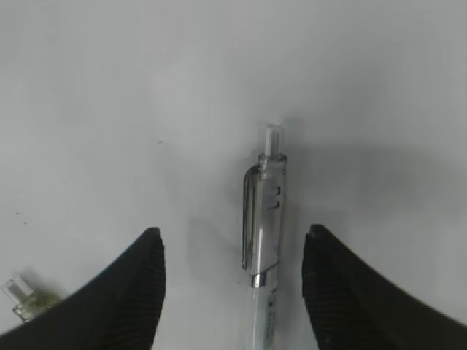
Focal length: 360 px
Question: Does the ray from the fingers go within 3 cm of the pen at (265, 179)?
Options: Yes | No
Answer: Yes

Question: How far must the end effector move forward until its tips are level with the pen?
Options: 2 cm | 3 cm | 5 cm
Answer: 2 cm

